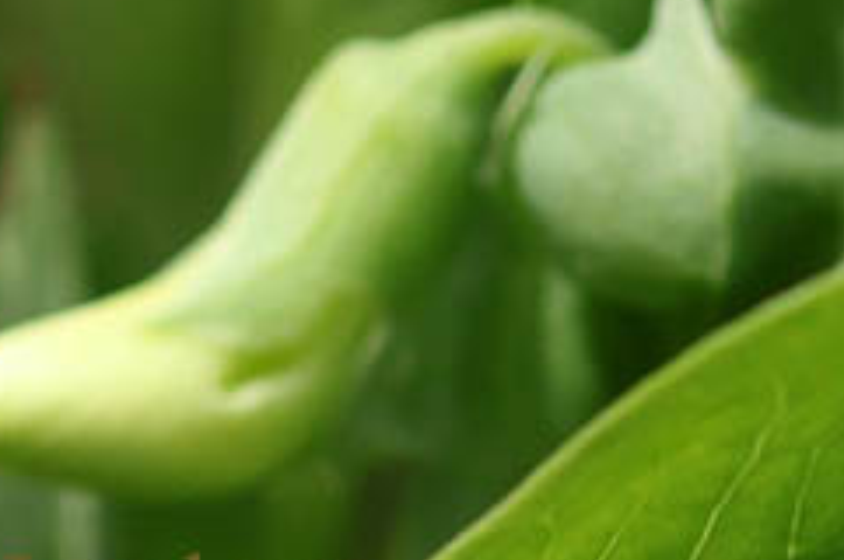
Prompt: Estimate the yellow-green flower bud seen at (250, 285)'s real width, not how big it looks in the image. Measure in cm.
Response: 0.5 cm

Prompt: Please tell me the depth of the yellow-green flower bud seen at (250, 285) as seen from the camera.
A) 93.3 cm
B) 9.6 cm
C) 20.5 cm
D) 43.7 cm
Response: B

